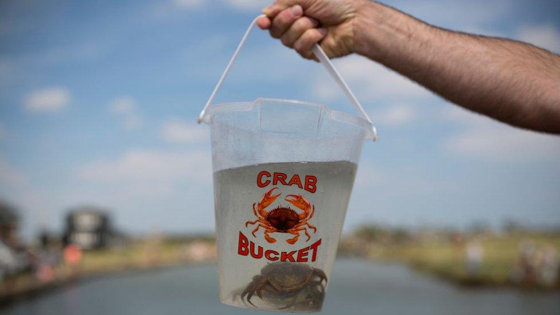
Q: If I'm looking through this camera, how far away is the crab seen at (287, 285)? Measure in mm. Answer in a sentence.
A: The crab seen at (287, 285) lies at roughly 967mm from the camera.
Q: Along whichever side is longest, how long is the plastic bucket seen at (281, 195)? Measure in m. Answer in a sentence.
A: The estimate for the length of the plastic bucket seen at (281, 195) is 0.330m.
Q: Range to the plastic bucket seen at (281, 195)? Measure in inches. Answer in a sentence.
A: Looking through the camera, the plastic bucket seen at (281, 195) is about 37.9in away.
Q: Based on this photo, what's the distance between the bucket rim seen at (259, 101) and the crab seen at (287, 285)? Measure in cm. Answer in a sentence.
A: The Euclidean distance from the bucket rim seen at (259, 101) to the crab seen at (287, 285) measures 23.1cm.
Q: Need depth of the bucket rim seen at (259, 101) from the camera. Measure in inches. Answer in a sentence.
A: The depth of the bucket rim seen at (259, 101) is 39.0in.
